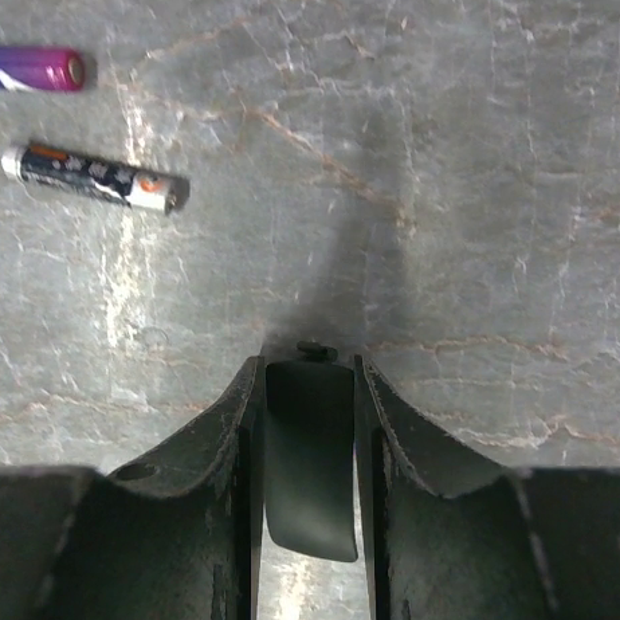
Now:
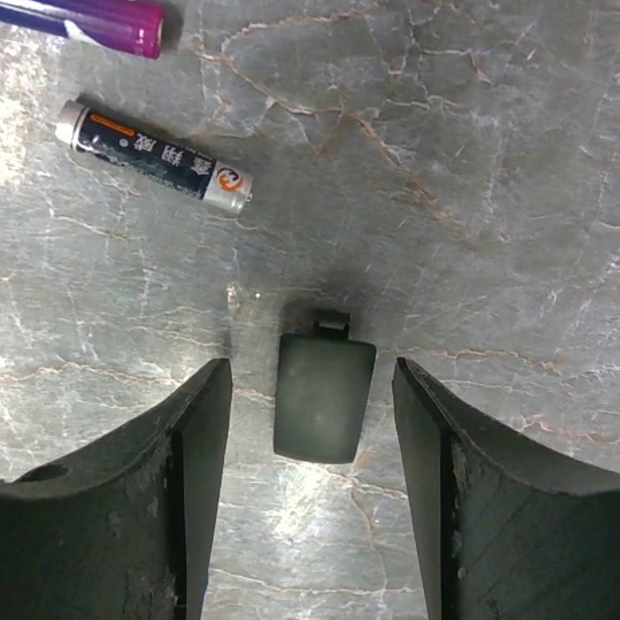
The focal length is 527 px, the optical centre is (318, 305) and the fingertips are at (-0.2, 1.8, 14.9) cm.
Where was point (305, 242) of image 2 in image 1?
[242, 241]
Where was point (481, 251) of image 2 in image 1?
[421, 225]
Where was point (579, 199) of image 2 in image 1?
[508, 152]
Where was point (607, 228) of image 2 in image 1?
[553, 178]
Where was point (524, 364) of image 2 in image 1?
[517, 351]
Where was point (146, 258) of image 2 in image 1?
[104, 278]
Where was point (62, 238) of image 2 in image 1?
[32, 269]
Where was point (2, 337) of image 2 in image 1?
out of view
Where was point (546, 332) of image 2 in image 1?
[530, 308]
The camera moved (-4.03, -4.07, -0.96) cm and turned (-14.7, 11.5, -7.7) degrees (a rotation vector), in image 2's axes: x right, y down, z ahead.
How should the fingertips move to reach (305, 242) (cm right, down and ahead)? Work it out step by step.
Same point in image 1: (242, 241)
Lens distortion: small
Corrected for the turn = (242, 241) rotated by (14.7, -11.5, 7.7) degrees = (140, 70)
Parallax in y = 70 - 242 = -172 px
Pixels from centre = 70 - 305 = -235 px
Depth = (focal length · move down - pixels from centre · move ahead) / parallax = (527 · (-4.07) - (-235) · (-0.96)) / (-172) = (-2144.89 - 225.6) / (-172) = -2370.49 / (-172) = 13.8 cm
Right of the camera = (x - centre x) · depth / focal length = (305 - 318) · 13.8 / 527 = -0.3 cm
Down from the camera = (y - centre y) · depth / focal length = (242 - 305) · 13.8 / 527 = -1.6 cm
From the fingertips = (right, down, depth) - fingertips = (-0.3, -1.6, 13.8) - (-0.2, 1.8, 14.9) = (-0.1, -3.4, -1.1) cm
Between the fingers? no
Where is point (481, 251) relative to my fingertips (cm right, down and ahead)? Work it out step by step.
Same point in image 1: (421, 225)
Lens distortion: small
Corrected for the turn = (421, 225) rotated by (14.7, -11.5, 7.7) degrees = (337, 90)
Parallax in y = 90 - 251 = -161 px
Pixels from centre = 90 - 305 = -215 px
Depth = (focal length · move down - pixels from centre · move ahead) / parallax = (527 · (-4.07) - (-215) · (-0.96)) / (-161) = (-2144.89 - 206.4) / (-161) = -2351.29 / (-161) = 14.6 cm
Right of the camera = (x - centre x) · depth / focal length = (481 - 318) · 14.6 / 527 = 4.5 cm
Down from the camera = (y - centre y) · depth / focal length = (251 - 305) · 14.6 / 527 = -1.5 cm
From the fingertips = (right, down, depth) - fingertips = (4.5, -1.5, 14.6) - (-0.2, 1.8, 14.9) = (4.7, -3.3, -0.3) cm
Between the fingers? no
